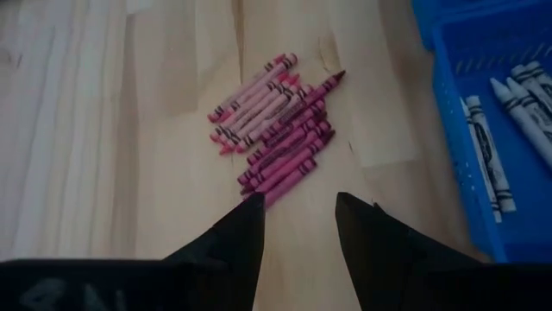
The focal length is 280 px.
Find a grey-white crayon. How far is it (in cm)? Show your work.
Pixel: (493, 164)
Edge pixels: (470, 97), (509, 211)
Apparent span = √((509 - 470)² + (211 - 97)²) = 120 px
Real span ≈ 8.1 cm
Distance from the camera = focal length · real span / apparent span = 280 · 8.1 / 120 = 18.9 cm
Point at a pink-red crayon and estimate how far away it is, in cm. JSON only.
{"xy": [213, 116], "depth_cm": 25.6}
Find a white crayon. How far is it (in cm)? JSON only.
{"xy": [539, 137], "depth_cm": 18.2}
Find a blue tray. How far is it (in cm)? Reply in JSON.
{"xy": [489, 40], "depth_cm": 18.3}
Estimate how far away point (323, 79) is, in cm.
24.3
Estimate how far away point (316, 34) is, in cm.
25.7
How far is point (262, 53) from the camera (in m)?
0.266
